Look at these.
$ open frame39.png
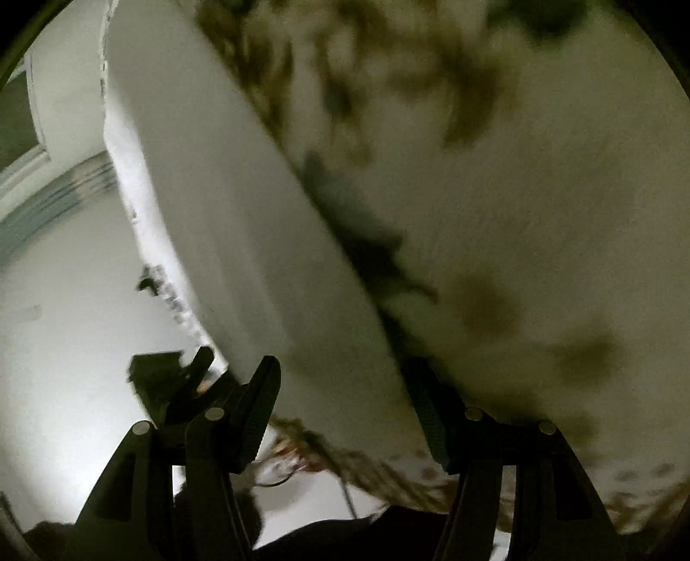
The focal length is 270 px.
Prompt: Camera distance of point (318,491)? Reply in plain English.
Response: It's roughly 1.52 m from the lens.

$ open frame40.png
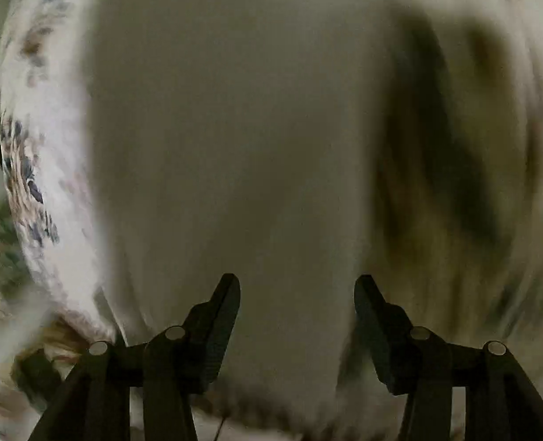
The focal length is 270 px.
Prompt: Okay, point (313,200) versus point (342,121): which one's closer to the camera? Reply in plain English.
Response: Point (342,121) is the nearer one.

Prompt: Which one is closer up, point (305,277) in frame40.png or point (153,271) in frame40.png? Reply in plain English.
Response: Point (305,277) in frame40.png is closest.

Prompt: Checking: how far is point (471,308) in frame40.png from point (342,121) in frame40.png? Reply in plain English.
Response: approx 0.19 m

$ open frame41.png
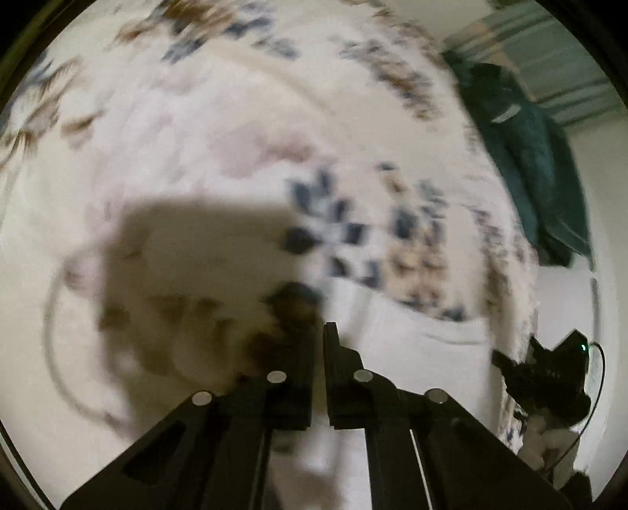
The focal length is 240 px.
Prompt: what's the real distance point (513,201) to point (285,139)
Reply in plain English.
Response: 0.75 m or so.

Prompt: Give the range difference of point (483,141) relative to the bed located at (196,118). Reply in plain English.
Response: I'd say 0.36 m.

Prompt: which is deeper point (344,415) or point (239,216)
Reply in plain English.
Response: Point (239,216) sits farther back.

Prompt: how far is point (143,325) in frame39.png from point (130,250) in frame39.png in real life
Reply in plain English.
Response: About 0.60 m, straight-line.

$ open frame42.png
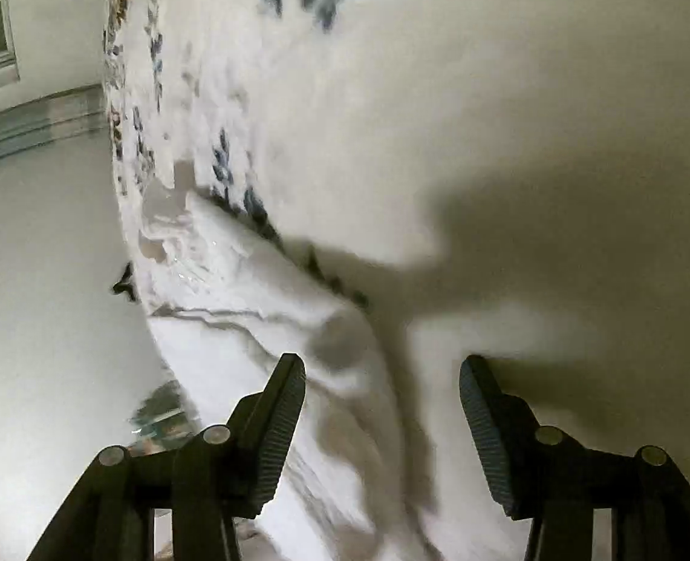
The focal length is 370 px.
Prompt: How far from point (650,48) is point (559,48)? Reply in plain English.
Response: I get 0.03 m.

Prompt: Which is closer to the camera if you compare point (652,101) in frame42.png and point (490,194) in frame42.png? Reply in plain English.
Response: Point (652,101) in frame42.png sits closer.

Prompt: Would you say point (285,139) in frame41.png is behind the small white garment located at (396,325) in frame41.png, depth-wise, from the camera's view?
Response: No

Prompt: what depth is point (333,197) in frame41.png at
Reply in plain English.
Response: It's roughly 0.16 m from the lens.

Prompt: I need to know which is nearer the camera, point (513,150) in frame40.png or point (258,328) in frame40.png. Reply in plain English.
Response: It looks like point (513,150) in frame40.png is nearer.

